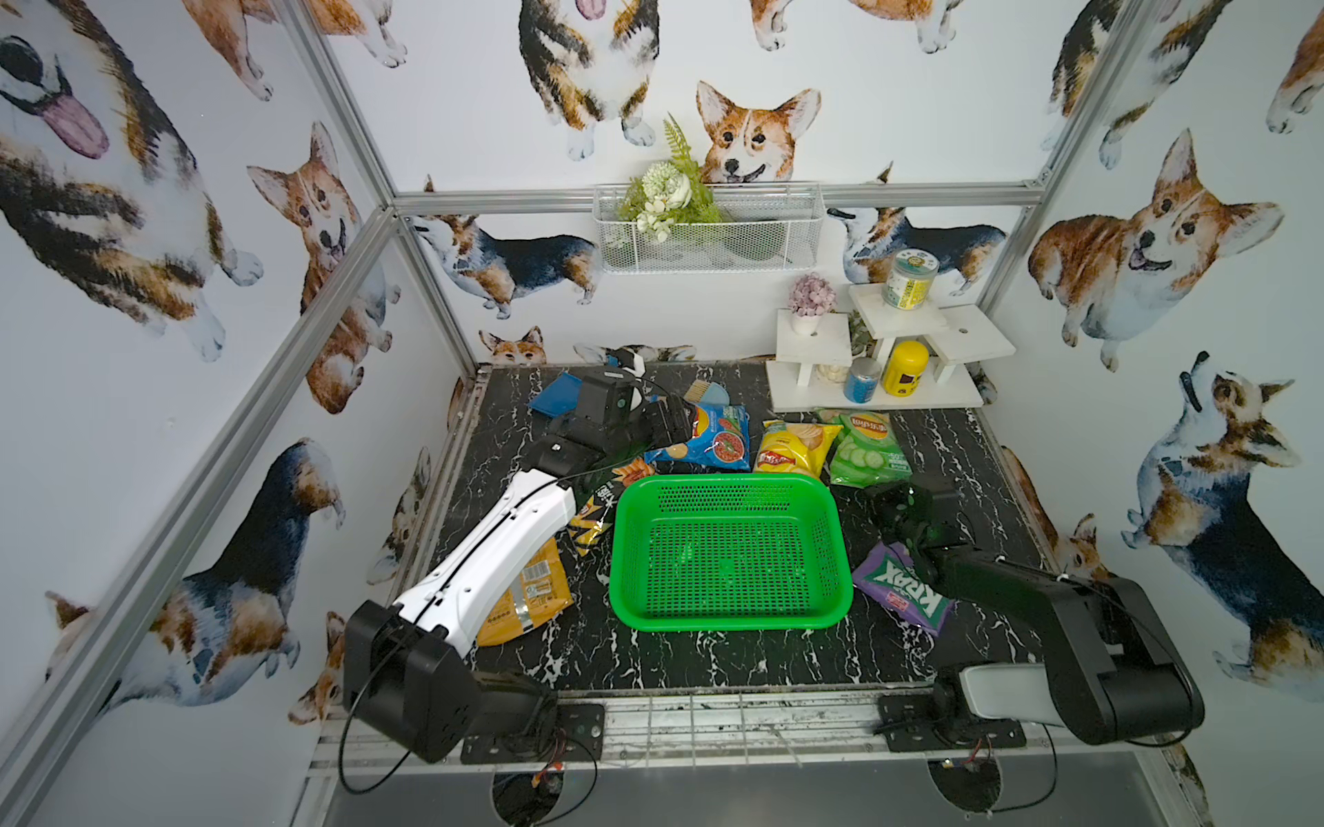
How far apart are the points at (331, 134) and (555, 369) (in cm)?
60.2
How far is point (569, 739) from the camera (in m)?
0.744
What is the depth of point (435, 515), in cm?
101.6
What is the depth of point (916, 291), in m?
0.982
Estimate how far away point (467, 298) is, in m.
1.121
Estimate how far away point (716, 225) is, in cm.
85.8
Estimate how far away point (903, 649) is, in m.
0.829
